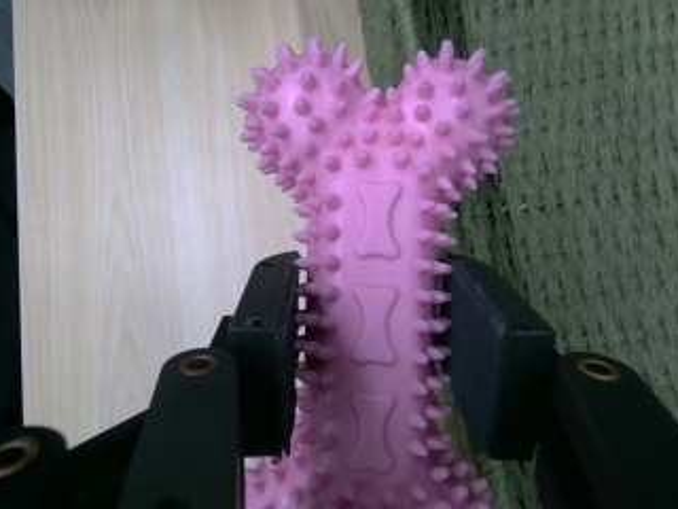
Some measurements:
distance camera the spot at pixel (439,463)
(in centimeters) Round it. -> Maybe 8 cm.
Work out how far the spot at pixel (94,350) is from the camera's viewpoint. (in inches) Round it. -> I'd estimate 11 in.
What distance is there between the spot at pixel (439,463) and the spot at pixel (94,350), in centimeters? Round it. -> Somewhere around 26 cm.
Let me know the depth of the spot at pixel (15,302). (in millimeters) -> It's roughly 342 mm from the lens.
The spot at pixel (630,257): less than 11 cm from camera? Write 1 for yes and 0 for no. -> 0
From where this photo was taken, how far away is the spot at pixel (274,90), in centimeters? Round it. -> Roughly 8 cm.
